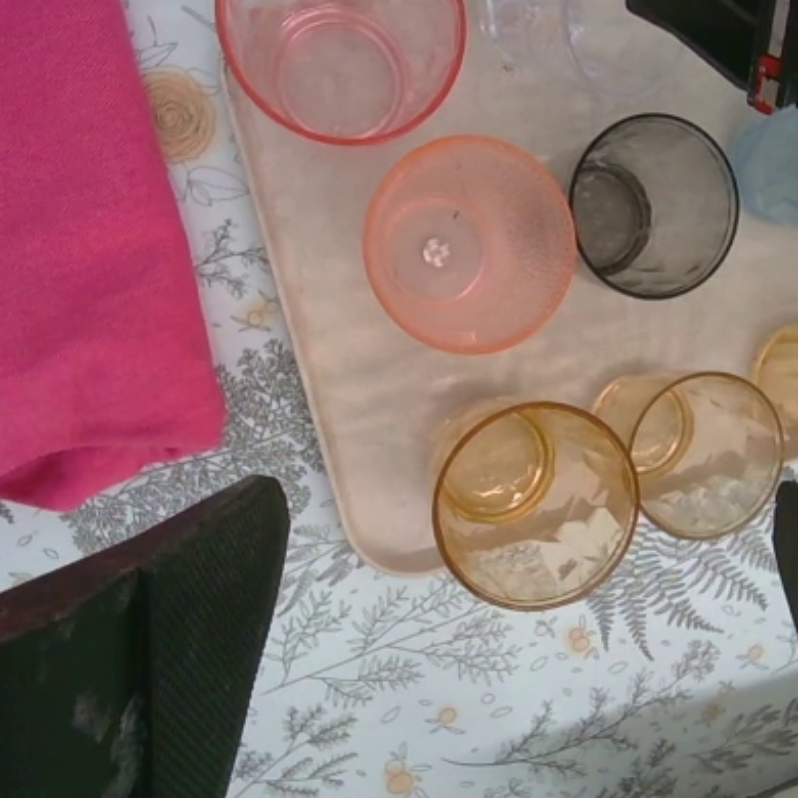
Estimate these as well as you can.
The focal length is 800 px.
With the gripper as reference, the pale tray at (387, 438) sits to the left.
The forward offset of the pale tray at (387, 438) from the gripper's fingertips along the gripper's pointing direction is 14.9cm.
